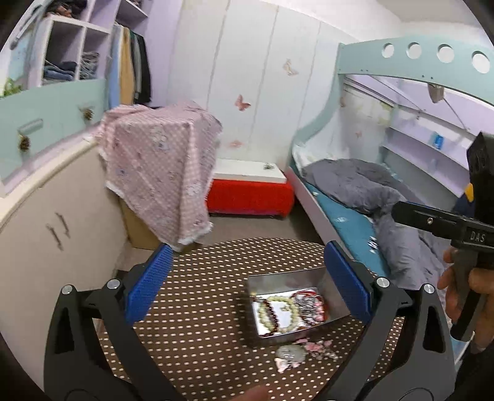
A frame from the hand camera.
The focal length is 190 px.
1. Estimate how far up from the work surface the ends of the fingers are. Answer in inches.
The tips are 7.4 in up.
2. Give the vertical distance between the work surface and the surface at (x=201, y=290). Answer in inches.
Its height is 0.0 in.
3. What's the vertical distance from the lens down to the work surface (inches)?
The camera is at 11.1 in.
